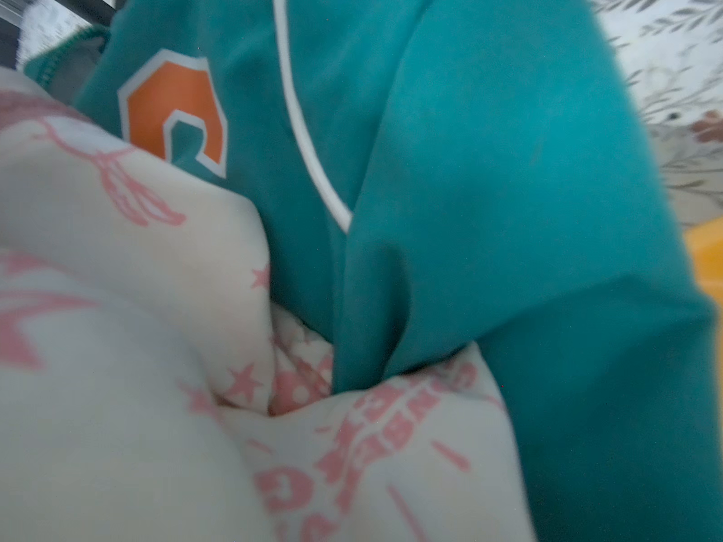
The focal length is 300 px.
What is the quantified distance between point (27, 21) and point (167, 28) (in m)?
0.66

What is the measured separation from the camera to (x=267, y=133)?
8.1 cm

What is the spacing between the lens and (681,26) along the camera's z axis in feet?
0.49

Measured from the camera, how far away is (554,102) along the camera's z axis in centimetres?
4.8

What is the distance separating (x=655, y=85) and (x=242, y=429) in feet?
0.71

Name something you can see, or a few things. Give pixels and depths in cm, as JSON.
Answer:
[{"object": "teal jacket", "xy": [485, 187], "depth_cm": 5.3}]

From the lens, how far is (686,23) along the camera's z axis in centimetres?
14.9

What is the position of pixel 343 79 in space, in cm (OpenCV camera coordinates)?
(-0.4, -3.8, 6.3)

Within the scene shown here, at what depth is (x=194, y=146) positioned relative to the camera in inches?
3.91

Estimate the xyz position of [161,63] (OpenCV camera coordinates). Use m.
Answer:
(-0.071, -0.068, 0.101)

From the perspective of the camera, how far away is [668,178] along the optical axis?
5.84 inches

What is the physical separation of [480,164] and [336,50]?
3.9 cm

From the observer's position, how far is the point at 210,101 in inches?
3.62

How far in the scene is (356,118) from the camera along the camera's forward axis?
63mm

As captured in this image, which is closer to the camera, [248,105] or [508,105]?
[508,105]

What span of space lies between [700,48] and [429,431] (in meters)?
0.21

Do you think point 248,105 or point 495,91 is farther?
point 248,105
